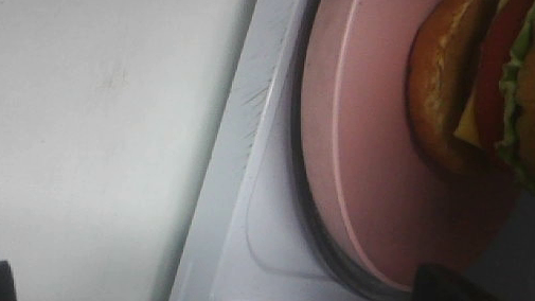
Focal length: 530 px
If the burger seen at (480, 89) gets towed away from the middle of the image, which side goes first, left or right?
right

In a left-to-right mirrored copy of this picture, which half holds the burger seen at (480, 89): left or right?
left

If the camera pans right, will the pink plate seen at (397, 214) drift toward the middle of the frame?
yes

